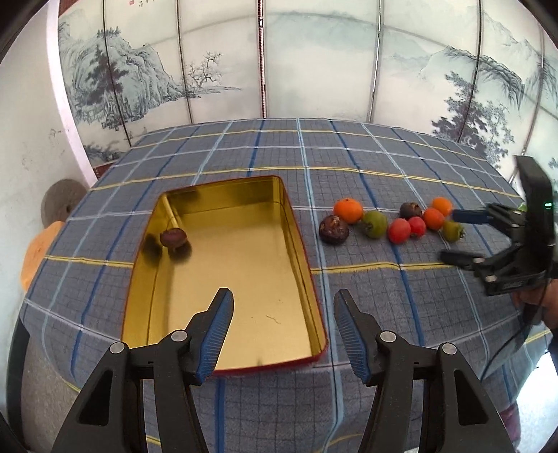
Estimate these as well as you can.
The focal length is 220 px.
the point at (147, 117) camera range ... 1.043 m
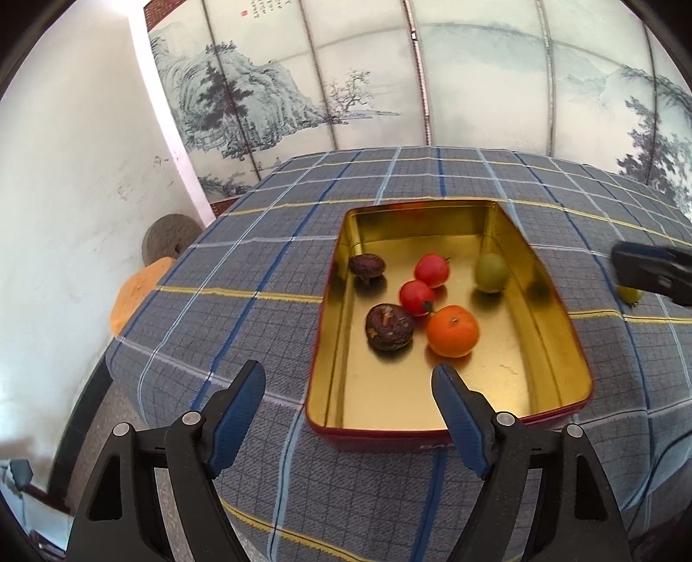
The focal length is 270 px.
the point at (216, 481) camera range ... 0.147 m
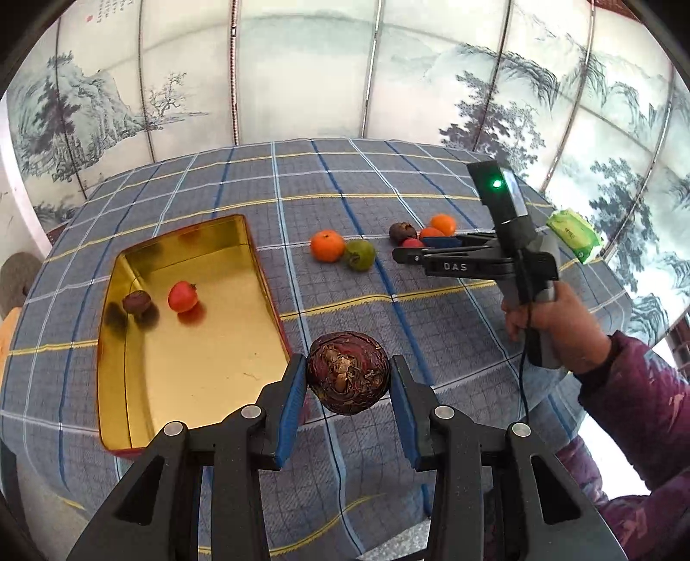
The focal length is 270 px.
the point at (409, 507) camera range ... 0.150 m
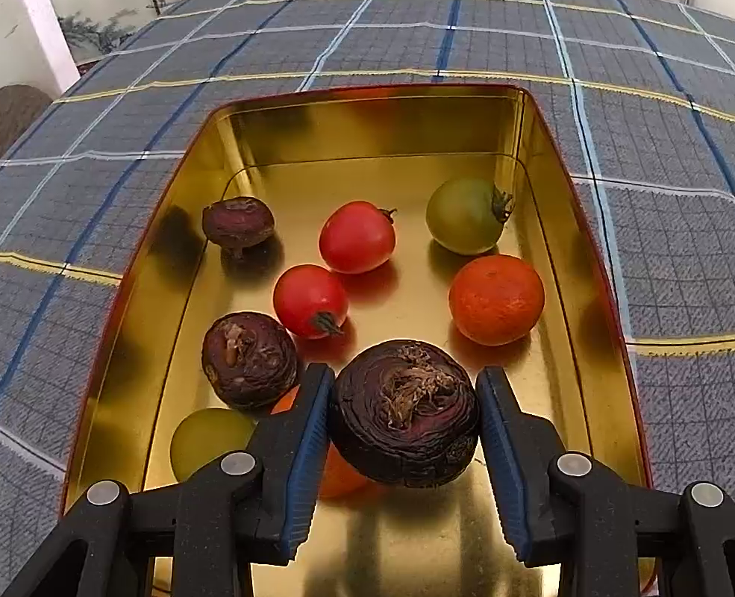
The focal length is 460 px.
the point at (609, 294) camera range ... 0.133 m
